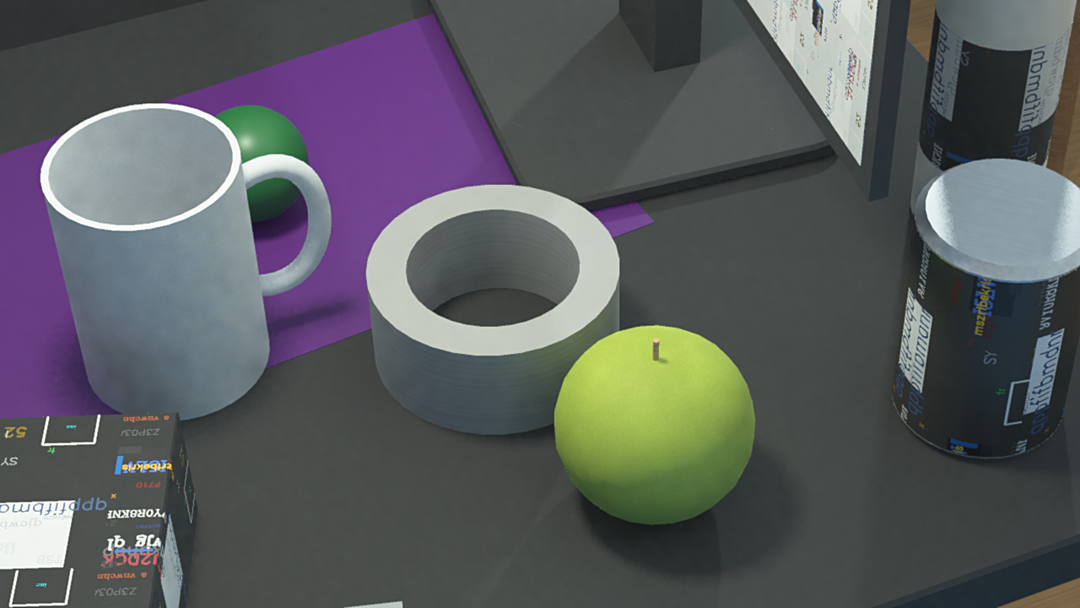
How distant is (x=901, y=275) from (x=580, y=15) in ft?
0.80

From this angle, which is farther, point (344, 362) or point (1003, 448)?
point (344, 362)

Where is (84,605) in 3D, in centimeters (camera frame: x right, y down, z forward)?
(-16.7, 11.1, 77.8)

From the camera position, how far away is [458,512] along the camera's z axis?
0.89 meters

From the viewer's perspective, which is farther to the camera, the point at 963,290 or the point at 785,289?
the point at 785,289

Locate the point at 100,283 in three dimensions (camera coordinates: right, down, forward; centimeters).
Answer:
(-18.1, -0.9, 87.6)

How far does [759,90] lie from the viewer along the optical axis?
42.23 inches

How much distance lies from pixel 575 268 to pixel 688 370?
11.8 cm

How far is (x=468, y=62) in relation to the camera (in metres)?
1.10

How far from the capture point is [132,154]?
0.92 m

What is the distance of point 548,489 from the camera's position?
2.933 feet

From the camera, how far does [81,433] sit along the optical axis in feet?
2.76

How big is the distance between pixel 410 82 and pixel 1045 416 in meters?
0.39

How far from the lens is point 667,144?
3.422 ft

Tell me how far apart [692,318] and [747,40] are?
0.660ft

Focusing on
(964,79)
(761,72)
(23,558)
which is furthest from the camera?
(761,72)

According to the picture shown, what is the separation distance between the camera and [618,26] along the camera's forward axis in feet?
3.66
